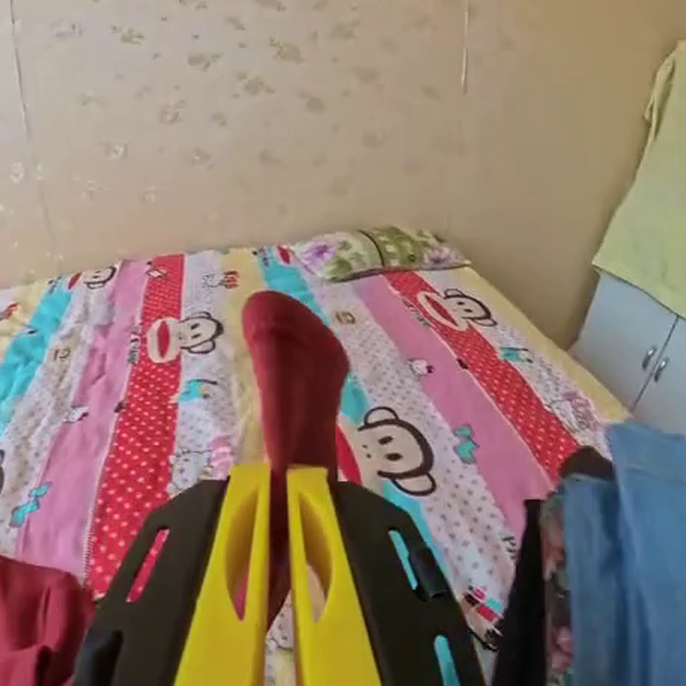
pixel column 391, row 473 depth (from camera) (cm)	56.2
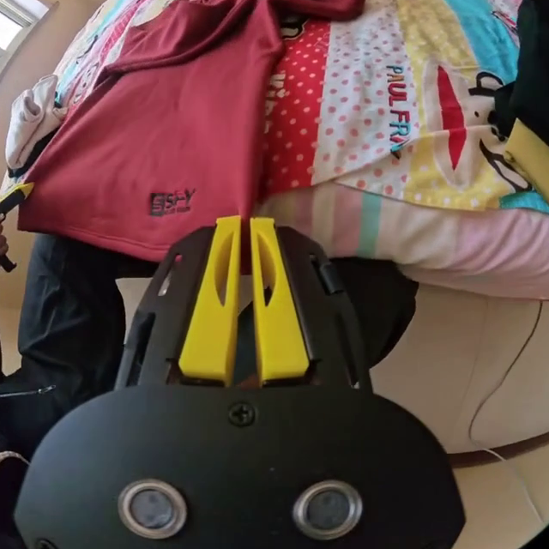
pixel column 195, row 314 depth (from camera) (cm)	7.4
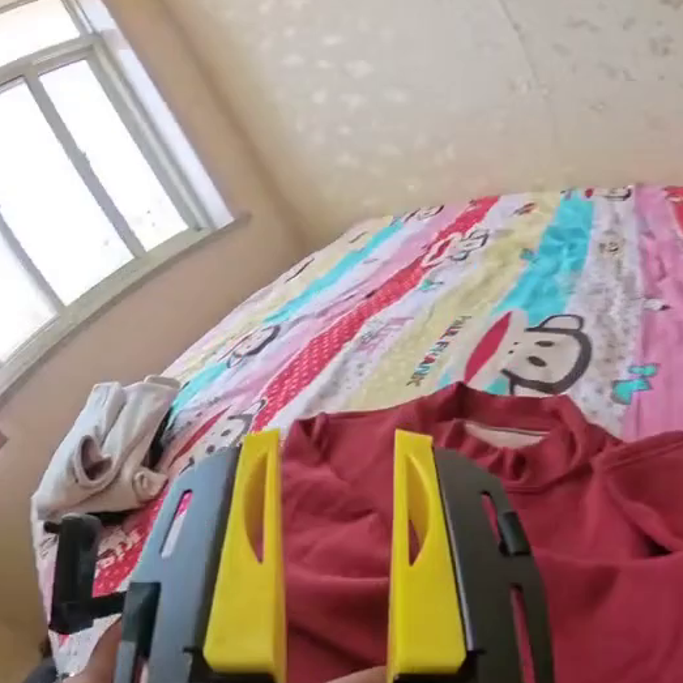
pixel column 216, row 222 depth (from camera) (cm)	179.2
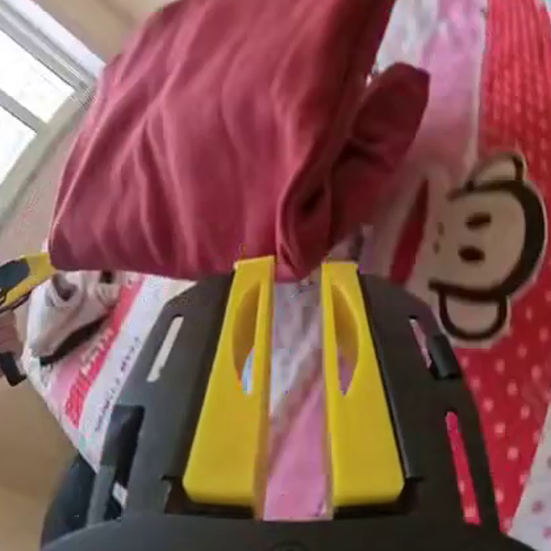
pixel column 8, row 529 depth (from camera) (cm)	113.9
